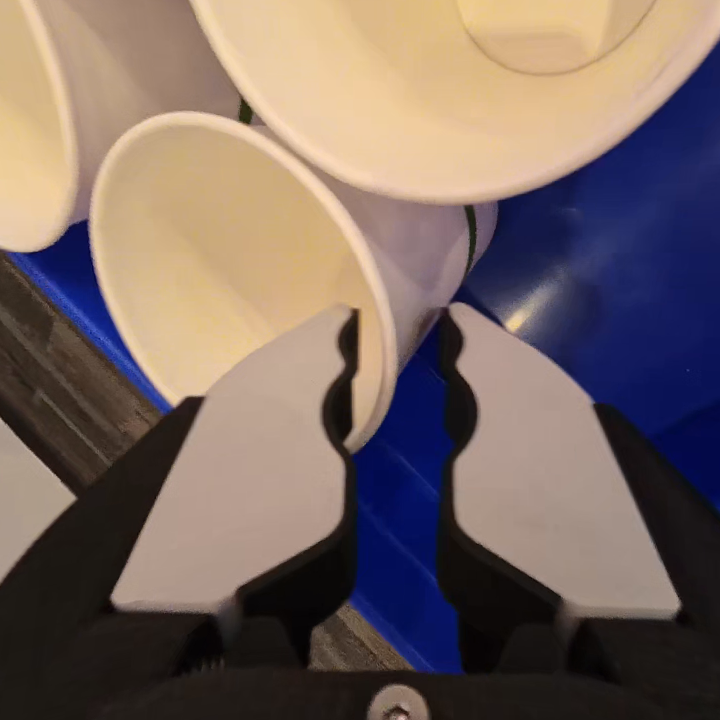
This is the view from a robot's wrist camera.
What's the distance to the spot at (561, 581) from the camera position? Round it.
Roughly 6 cm from the viewpoint.

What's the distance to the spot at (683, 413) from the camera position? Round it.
Roughly 19 cm from the viewpoint.

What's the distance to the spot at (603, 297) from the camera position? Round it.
Roughly 19 cm from the viewpoint.

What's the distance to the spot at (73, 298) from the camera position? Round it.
Roughly 19 cm from the viewpoint.

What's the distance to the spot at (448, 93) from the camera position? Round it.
Roughly 13 cm from the viewpoint.

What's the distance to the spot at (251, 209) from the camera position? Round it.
Roughly 14 cm from the viewpoint.

